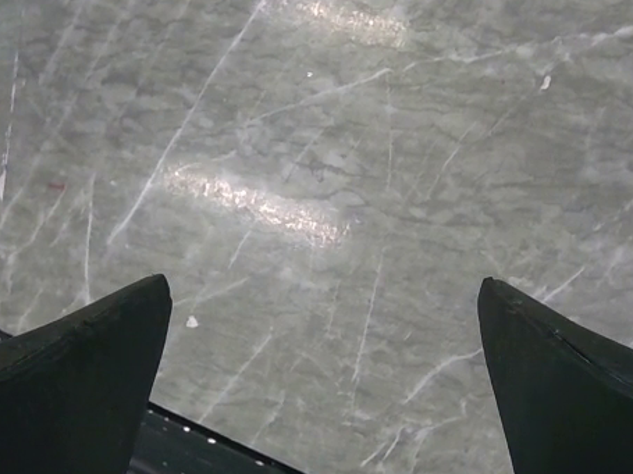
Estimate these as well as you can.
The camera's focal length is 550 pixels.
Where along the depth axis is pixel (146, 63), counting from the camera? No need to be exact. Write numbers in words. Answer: Fourteen inches.
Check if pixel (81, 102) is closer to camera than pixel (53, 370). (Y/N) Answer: N.
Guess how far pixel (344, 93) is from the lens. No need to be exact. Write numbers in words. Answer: Twelve inches.
